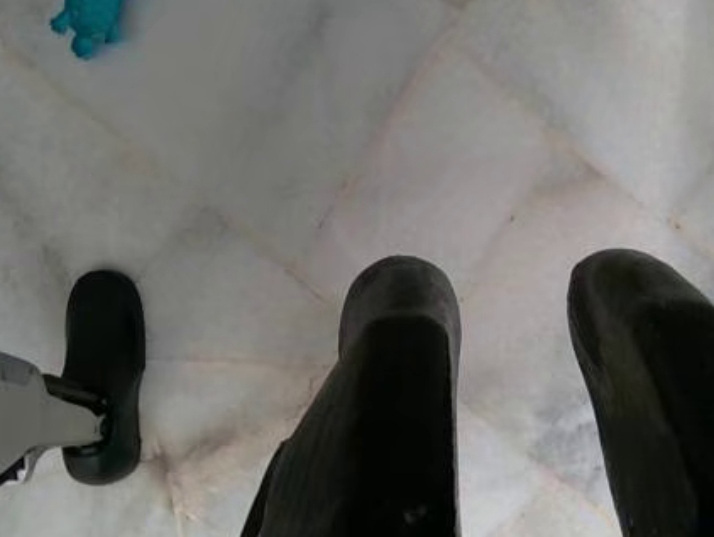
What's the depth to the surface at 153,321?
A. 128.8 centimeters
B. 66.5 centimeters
B
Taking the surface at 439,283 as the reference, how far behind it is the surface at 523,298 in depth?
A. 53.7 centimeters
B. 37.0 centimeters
A
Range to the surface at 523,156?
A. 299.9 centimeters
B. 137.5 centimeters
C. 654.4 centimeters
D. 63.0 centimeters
D
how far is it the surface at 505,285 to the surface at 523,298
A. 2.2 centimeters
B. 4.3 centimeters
A
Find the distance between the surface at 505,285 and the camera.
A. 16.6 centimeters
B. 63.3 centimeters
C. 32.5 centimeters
B
